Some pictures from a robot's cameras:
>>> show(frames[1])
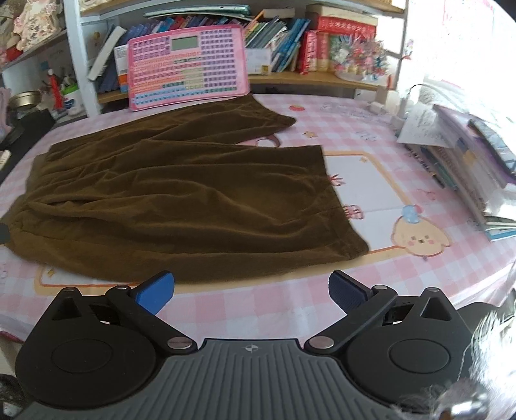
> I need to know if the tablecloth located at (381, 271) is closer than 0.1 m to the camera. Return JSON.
{"result": false}
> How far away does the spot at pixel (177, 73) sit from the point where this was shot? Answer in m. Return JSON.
{"result_m": 0.521}
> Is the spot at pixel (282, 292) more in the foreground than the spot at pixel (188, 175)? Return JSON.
{"result": true}
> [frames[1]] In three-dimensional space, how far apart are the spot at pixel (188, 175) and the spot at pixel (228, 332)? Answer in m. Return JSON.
{"result_m": 0.205}
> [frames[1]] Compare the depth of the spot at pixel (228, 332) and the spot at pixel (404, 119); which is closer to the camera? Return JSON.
{"result": "spot at pixel (228, 332)"}
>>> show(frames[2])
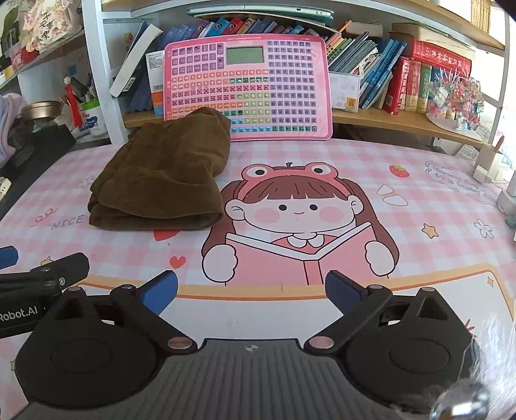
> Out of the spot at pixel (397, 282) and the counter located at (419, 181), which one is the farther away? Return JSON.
{"result": "counter located at (419, 181)"}
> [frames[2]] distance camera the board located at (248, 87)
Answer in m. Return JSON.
{"result_m": 0.395}
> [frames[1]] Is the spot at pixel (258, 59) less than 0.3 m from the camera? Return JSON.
{"result": false}
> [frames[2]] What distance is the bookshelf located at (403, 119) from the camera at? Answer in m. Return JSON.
{"result_m": 0.433}
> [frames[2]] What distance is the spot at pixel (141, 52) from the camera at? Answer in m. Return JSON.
{"result_m": 0.354}
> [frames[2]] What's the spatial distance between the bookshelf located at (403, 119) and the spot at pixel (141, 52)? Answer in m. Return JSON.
{"result_m": 0.571}
